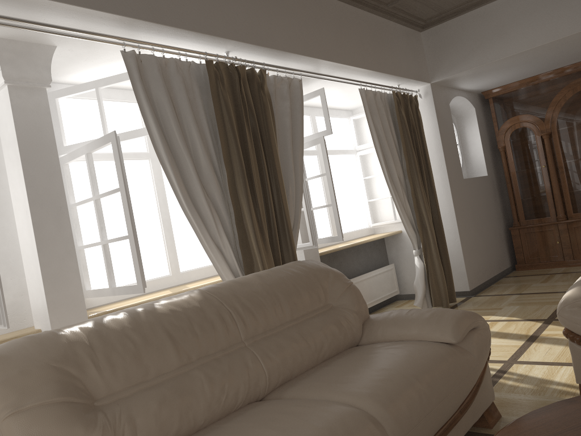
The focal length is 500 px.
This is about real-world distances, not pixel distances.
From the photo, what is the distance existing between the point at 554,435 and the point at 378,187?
15.1 feet

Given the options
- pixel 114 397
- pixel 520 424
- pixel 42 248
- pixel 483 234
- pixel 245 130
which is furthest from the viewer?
pixel 483 234

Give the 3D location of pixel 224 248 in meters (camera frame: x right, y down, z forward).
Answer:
(-0.40, 0.19, 3.08)

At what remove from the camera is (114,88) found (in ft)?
11.9

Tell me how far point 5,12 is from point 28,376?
1718 mm

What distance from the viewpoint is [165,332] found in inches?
72.3

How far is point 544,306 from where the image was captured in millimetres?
4362

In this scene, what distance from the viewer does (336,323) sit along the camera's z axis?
7.86 ft

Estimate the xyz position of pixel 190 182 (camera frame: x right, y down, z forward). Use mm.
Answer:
(-588, -209, 2970)

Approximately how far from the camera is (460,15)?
507cm

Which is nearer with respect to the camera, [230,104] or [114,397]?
[114,397]

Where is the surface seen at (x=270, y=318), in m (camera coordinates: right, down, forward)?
(-0.09, 0.44, 2.20)

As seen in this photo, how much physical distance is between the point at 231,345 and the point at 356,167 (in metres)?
4.21

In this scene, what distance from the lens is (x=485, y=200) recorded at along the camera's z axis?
240 inches

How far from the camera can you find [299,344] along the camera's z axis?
218cm

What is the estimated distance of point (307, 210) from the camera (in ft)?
13.2

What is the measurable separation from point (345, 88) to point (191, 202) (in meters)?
2.55

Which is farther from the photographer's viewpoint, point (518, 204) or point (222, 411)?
point (518, 204)

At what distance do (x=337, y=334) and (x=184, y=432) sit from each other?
0.91 meters

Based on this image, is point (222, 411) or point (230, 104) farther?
point (230, 104)

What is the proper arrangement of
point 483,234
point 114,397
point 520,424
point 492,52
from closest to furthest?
point 520,424 < point 114,397 < point 492,52 < point 483,234

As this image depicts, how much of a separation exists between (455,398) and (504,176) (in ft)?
17.6

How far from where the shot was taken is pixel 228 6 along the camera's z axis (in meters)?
3.17
